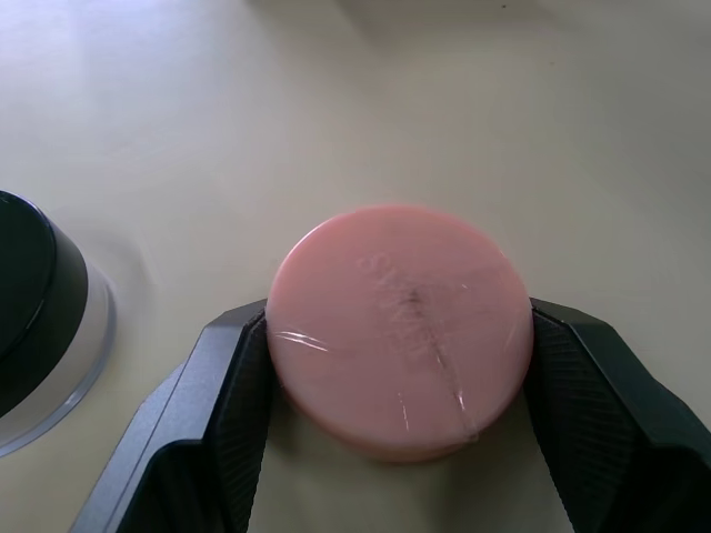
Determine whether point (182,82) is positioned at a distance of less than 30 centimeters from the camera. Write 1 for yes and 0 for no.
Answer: 1
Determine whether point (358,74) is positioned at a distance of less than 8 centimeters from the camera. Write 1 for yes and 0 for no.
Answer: 0
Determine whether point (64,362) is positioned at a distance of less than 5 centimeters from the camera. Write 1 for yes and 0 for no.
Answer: 0
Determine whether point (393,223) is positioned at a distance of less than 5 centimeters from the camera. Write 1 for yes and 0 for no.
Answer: 0
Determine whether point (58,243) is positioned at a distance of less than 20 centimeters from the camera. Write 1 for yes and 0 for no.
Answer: 1
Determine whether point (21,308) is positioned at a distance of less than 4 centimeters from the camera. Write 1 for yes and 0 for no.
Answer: 0
